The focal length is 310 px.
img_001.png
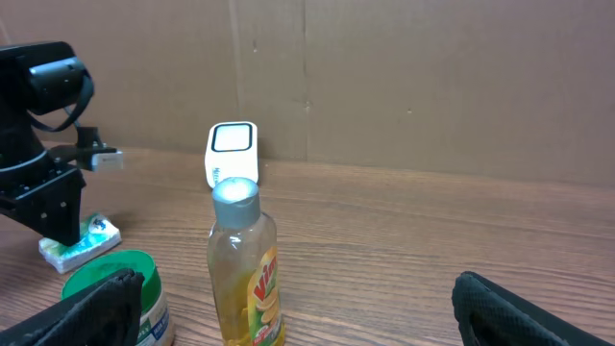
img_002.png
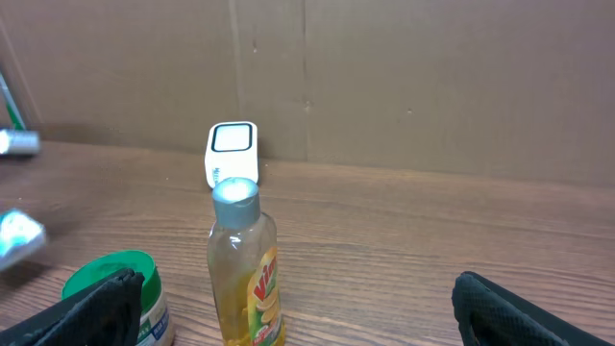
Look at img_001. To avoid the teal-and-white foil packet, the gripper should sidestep right.
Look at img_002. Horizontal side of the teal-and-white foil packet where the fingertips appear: right
